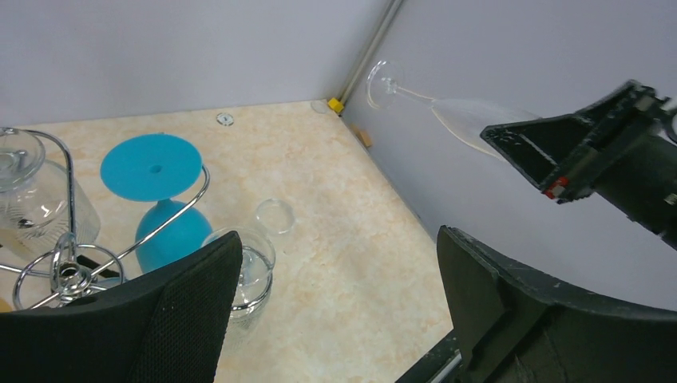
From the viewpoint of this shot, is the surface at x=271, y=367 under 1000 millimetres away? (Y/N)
Y.

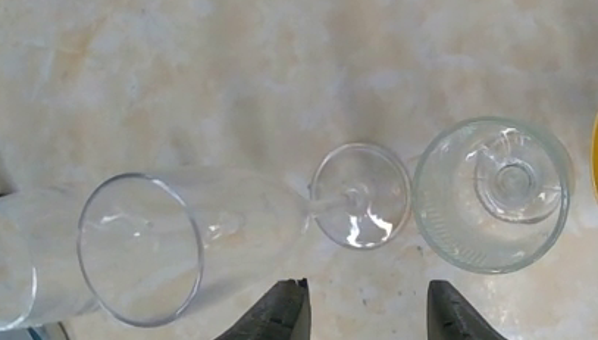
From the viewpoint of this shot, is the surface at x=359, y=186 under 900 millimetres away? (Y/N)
Y.

